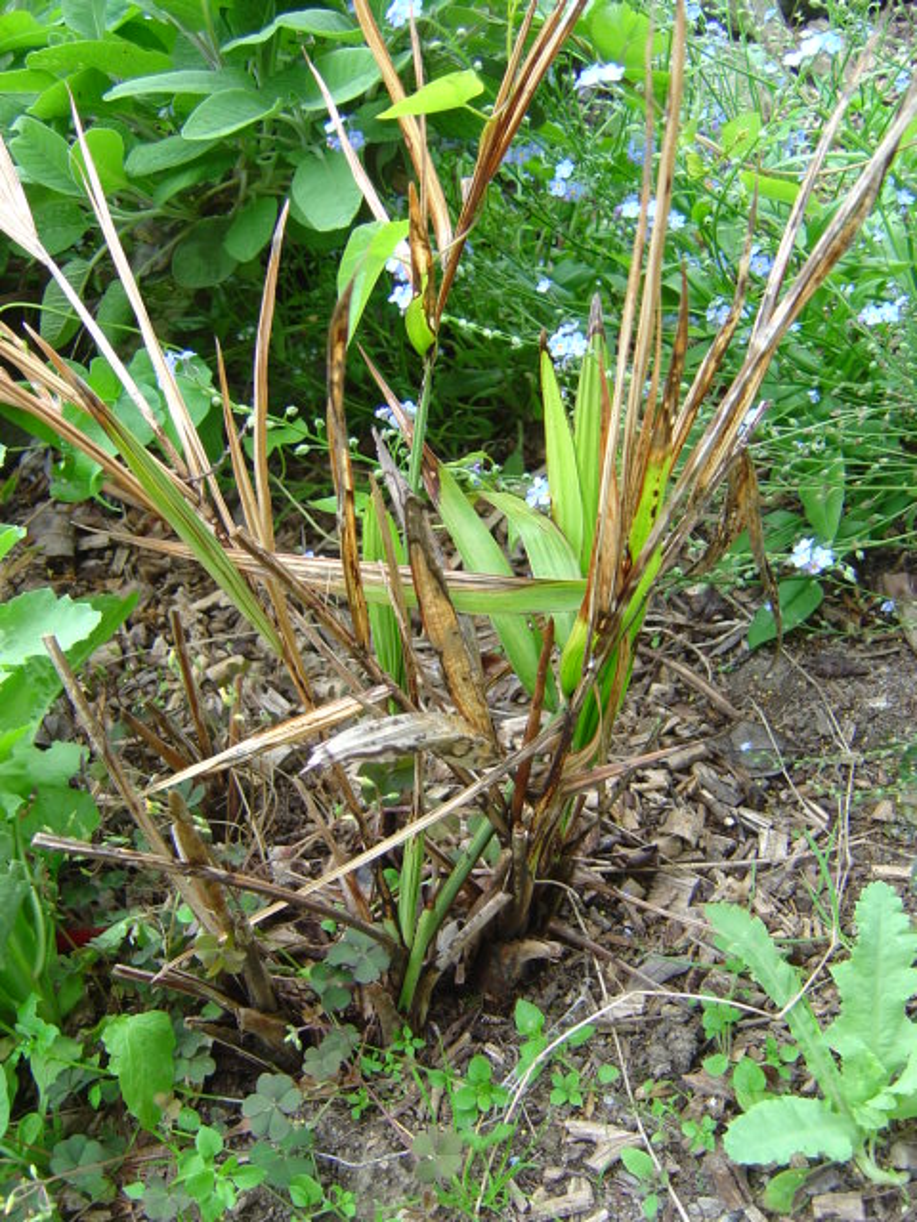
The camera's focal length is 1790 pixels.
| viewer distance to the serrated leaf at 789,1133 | 0.914 meters |
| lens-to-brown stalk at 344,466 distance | 0.873 meters |
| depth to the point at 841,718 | 1.209 meters |
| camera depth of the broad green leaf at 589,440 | 0.994 meters |
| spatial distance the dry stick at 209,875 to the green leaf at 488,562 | 0.235 meters |
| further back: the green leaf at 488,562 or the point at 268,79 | The point at 268,79 |
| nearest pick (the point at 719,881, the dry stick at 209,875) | The dry stick at 209,875 |
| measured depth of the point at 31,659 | 1.042 meters |
